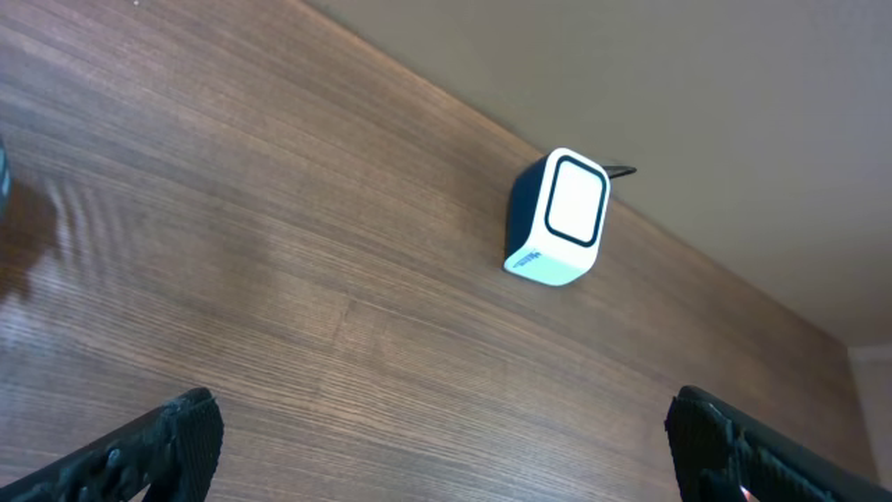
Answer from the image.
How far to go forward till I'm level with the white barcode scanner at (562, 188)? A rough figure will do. Ignoring sideways offset, the white barcode scanner at (562, 188) is ahead of the fingertips along the tool axis by 367 millimetres.
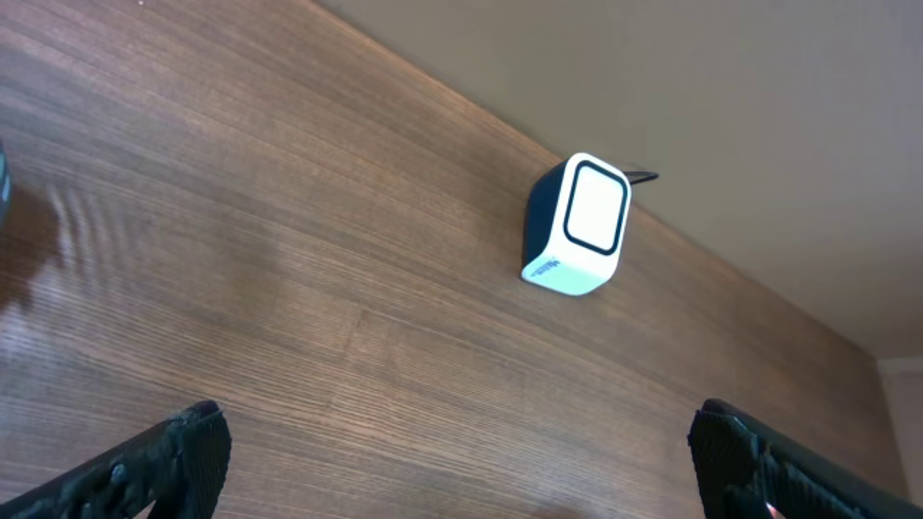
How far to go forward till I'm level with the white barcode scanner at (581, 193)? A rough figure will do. Ignoring sideways offset, the white barcode scanner at (581, 193) is ahead of the fingertips along the tool axis by 368 millimetres.
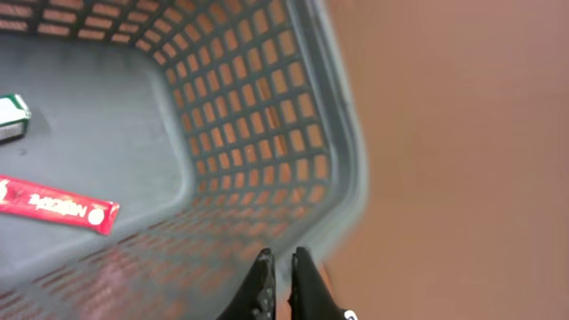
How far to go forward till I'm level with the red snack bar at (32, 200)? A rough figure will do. Ignoring sideways offset, the red snack bar at (32, 200) is ahead of the fingertips along the tool axis by 141 millimetres.
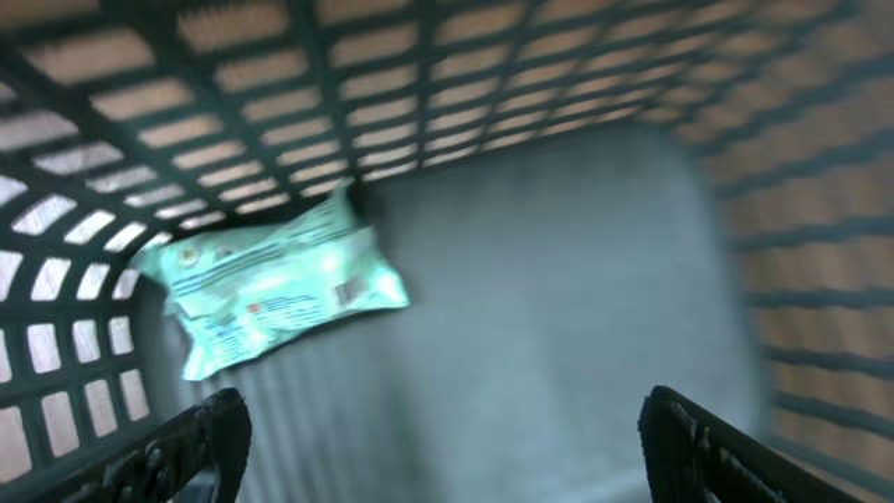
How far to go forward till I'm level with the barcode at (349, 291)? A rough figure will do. Ignoring sideways offset, the barcode at (349, 291) is ahead of the fingertips along the tool axis by 142 millimetres.
